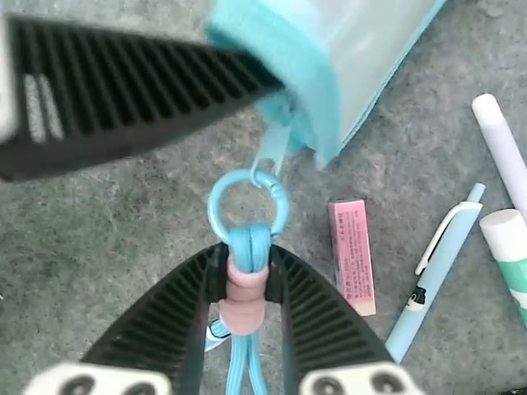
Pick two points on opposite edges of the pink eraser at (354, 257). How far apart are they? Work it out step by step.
Physical span ≈ 1.8 cm
Opposite edges: (335, 260), (371, 256)
Span in pixels = √((371 - 335)² + (260 - 256)²) = 36 px
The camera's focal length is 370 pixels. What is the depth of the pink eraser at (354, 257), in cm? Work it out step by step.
Distance = focal length × physical span / span in pixels = 370 × 1.8 / 36 = 18.5 cm
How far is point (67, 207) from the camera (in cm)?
19.1
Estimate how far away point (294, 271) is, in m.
0.118
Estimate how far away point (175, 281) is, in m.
0.108
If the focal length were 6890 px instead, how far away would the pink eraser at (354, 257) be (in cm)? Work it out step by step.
Distance = focal length × physical span / span in pixels = 6890 × 1.8 / 36 = 344.5 cm
